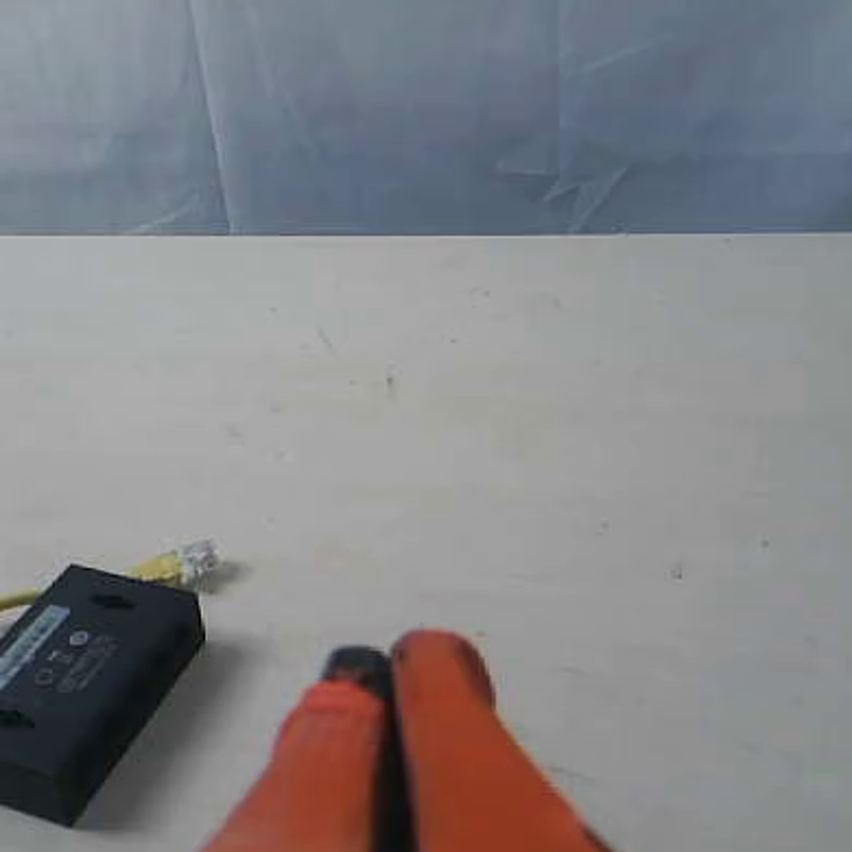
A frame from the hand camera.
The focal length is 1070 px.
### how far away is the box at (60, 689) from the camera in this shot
Approximately 0.344 metres.

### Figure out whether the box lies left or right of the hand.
For the box, it's left.

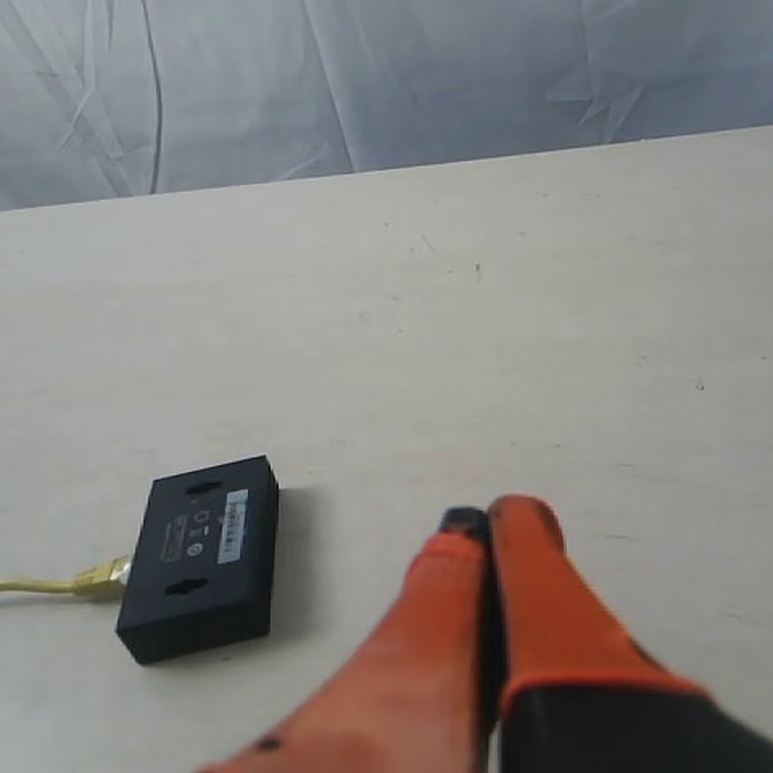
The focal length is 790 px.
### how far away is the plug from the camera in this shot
Approximately 0.347 metres.

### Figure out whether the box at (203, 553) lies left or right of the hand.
For the box, it's left.

